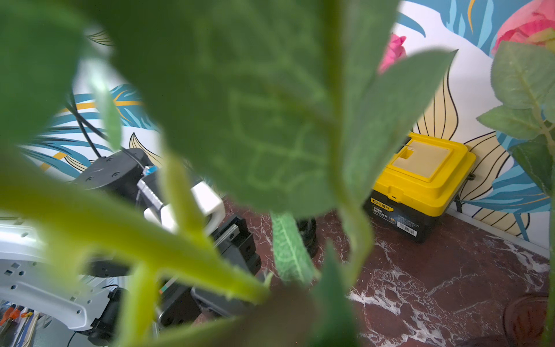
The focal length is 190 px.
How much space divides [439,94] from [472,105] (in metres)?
0.058

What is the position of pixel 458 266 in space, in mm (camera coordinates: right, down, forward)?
(392, 188, 409)

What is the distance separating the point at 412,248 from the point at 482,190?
19.6 centimetres

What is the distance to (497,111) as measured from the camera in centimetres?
20.7

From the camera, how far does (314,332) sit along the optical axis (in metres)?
0.067

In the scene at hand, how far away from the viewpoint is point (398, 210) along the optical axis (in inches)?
17.37

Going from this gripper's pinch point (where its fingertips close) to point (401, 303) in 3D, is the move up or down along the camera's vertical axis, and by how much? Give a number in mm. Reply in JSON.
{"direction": "down", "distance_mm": 200}

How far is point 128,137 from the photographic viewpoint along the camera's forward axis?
0.606m

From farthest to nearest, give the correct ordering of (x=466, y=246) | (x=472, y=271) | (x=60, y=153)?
(x=60, y=153), (x=466, y=246), (x=472, y=271)

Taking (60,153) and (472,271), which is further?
(60,153)

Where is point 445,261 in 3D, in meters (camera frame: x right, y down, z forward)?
(0.375, 0.184, 0.421)

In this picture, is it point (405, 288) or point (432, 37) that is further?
point (405, 288)

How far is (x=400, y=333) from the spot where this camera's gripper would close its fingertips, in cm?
42.7

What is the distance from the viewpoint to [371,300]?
411 millimetres

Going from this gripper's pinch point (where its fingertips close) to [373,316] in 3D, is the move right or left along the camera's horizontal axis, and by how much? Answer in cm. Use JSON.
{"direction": "right", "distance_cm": 20.3}

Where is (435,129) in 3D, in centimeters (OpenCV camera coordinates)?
(37.9, -8.8, 45.3)

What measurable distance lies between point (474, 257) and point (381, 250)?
0.173 metres

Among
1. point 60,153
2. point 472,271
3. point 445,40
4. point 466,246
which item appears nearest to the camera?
point 445,40

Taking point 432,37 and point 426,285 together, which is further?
point 426,285

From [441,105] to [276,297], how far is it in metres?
0.531

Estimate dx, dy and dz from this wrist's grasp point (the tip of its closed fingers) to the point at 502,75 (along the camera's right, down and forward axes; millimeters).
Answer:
(225, -138, 95)

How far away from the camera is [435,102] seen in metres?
0.426

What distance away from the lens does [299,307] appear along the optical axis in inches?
2.94

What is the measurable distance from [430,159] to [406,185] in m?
0.077

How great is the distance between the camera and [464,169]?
1.258 ft

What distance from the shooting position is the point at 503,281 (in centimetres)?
37.3

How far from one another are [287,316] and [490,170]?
571 mm
